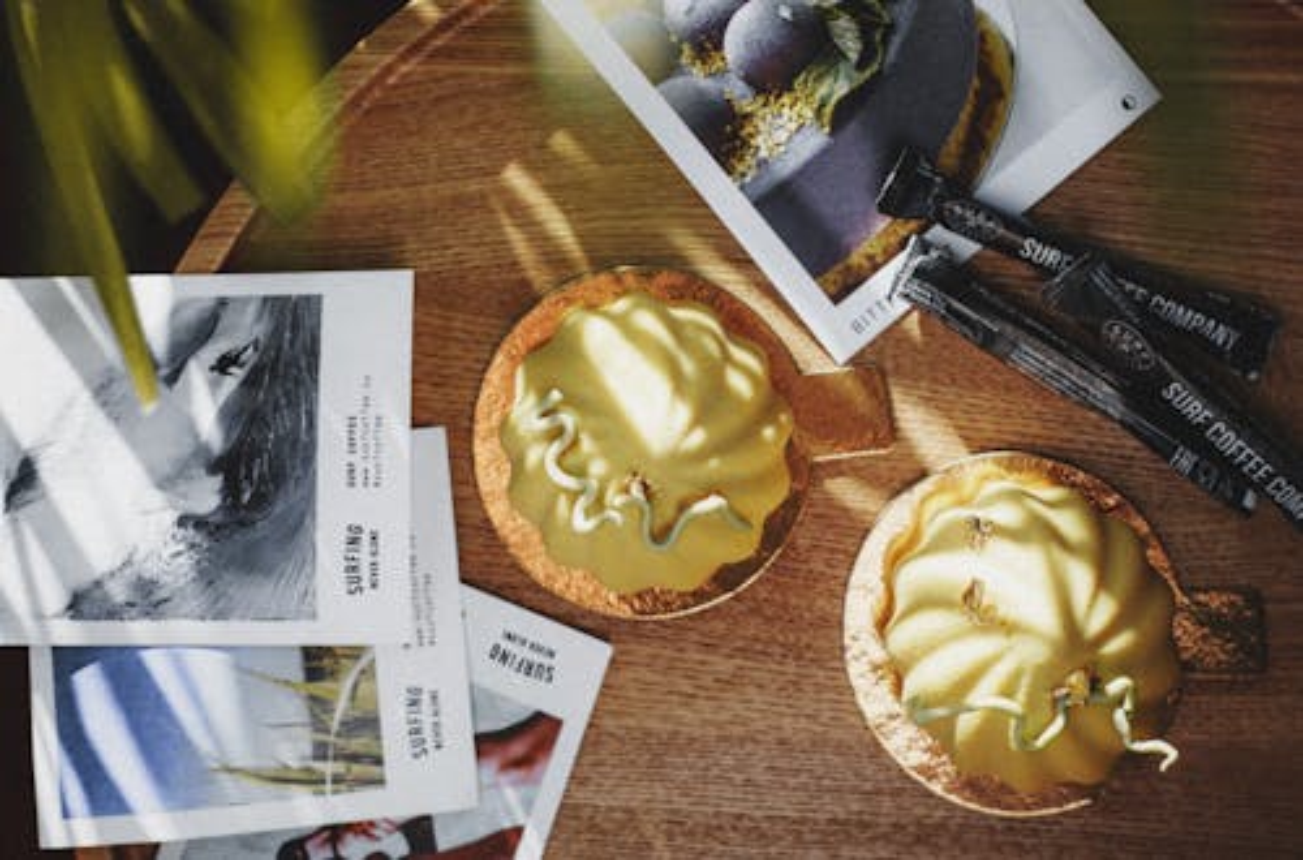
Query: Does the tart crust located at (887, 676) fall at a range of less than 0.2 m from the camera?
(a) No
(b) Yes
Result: (a) No
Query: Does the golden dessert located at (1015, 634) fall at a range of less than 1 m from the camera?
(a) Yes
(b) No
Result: (a) Yes
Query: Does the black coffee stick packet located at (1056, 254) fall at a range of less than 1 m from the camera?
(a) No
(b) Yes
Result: (b) Yes
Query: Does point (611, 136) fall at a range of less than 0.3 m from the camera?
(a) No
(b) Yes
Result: (a) No
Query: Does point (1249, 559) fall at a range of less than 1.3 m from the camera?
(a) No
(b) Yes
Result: (b) Yes
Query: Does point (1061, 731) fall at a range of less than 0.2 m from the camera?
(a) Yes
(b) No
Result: (b) No
